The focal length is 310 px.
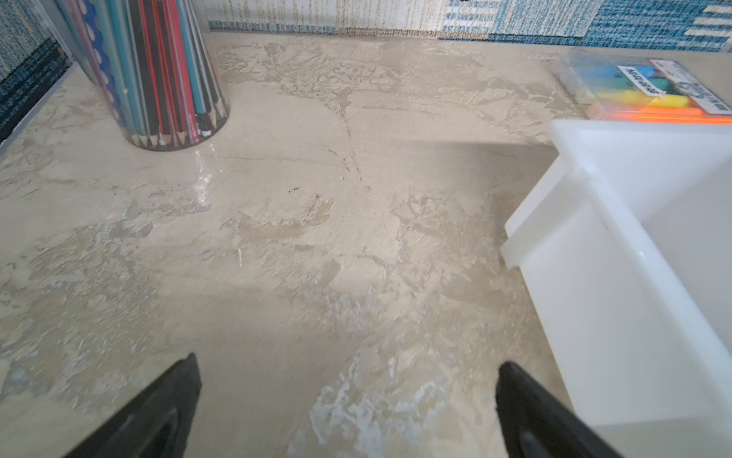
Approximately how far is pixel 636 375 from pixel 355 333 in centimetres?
11.7

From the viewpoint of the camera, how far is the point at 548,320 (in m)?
0.179

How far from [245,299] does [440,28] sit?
0.391 metres

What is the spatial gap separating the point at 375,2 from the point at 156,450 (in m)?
0.424

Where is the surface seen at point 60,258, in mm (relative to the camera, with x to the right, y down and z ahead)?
(-183, 17, 175)

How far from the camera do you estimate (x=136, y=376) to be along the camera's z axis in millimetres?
150

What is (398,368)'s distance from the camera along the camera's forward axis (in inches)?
6.54

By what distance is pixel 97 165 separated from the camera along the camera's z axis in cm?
21.3

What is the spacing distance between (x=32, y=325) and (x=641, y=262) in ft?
0.916

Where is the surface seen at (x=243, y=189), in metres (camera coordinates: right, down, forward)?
(-0.089, -0.027, 0.215)

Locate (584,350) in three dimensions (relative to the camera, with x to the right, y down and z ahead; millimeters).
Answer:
(100, 52, 153)

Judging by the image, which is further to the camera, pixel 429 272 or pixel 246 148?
pixel 246 148

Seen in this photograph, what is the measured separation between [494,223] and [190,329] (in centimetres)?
19.9

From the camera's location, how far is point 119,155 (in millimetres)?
220

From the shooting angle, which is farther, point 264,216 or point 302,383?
point 264,216

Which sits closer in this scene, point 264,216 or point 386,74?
point 264,216

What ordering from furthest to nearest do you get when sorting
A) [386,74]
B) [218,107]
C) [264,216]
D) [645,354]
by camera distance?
1. [386,74]
2. [218,107]
3. [264,216]
4. [645,354]

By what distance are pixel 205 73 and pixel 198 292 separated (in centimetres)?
14.4

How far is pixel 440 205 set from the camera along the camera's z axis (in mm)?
226

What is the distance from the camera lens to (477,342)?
0.177 m

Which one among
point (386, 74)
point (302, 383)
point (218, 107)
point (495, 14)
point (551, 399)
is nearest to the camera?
point (551, 399)

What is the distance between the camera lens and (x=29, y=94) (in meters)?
0.250

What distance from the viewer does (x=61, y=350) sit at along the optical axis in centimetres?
15.1
